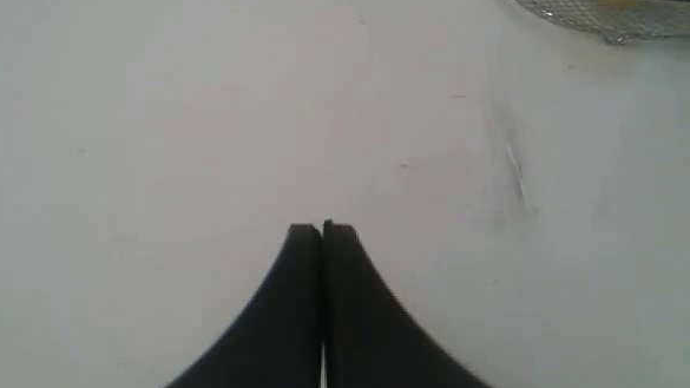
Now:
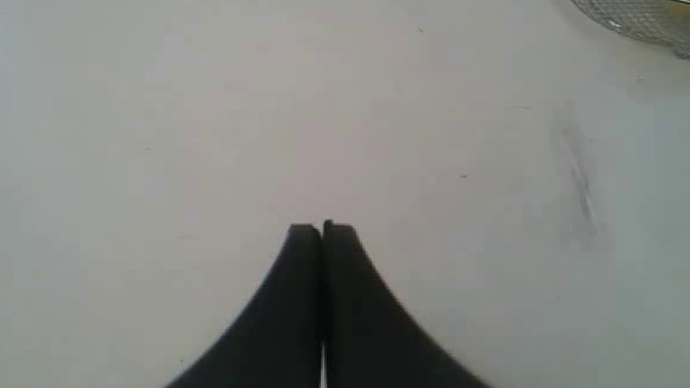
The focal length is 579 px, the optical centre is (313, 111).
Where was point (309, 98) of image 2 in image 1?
[248, 94]
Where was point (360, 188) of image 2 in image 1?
[300, 184]
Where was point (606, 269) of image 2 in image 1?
[540, 255]
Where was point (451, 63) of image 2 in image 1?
[391, 55]
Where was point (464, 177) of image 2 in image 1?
[403, 169]
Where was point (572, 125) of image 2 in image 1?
[508, 114]
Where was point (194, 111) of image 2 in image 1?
[127, 110]
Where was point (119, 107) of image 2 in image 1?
[47, 109]
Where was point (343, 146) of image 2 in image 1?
[283, 142]
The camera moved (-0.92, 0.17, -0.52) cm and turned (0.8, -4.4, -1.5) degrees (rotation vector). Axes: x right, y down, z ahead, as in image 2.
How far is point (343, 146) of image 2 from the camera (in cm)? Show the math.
In image 1: (283, 142)
Lens distortion: small
Without the rotation = (283, 142) rotated by (-0.8, 4.4, 1.5) degrees = (327, 150)
Disparity in x = 327 - 343 = -16 px
Pixels from centre = 327 - 313 = 14 px
Depth = (focal length * move right - pixels from centre * move ahead) / disparity = (579 * (-0.92) - 14 * (-0.52)) / (-16) = (-532.68 - (-7.28)) / (-16) = -525.4 / (-16) = 32.8 cm
